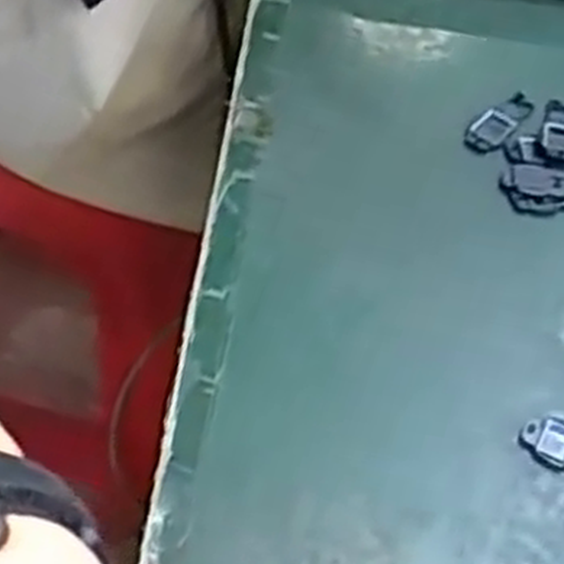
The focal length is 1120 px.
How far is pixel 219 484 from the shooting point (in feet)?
1.162

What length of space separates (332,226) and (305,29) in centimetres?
11.3

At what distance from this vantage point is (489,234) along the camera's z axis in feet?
1.396

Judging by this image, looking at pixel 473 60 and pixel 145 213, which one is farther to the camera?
pixel 145 213

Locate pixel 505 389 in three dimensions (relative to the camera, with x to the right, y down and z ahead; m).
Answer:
(0.076, 0.036, 0.381)

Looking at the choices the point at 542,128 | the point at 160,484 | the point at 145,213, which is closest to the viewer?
the point at 160,484

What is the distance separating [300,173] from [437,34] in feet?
0.351

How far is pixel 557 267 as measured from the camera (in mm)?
418

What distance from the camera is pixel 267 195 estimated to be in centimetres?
43.0

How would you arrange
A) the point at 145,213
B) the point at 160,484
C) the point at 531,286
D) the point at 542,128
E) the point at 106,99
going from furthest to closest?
the point at 145,213 > the point at 106,99 > the point at 542,128 > the point at 531,286 > the point at 160,484

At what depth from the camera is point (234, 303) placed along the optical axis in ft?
1.300

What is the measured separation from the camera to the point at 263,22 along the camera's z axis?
0.491 m

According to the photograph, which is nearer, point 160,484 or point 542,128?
point 160,484

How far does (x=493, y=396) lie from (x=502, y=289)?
0.155ft

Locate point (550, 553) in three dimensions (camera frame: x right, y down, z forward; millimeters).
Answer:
(82, 82, 347)

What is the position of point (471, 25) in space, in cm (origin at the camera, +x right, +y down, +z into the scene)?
(8.7, -11.7, 50.3)

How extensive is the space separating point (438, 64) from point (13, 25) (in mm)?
326

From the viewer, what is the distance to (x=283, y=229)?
1.375 ft

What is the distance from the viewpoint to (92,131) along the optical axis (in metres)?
0.719

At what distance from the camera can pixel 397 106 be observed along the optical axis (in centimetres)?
46.3

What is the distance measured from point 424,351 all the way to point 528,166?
100 mm

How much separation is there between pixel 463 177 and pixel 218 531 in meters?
0.174

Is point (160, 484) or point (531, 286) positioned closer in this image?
point (160, 484)
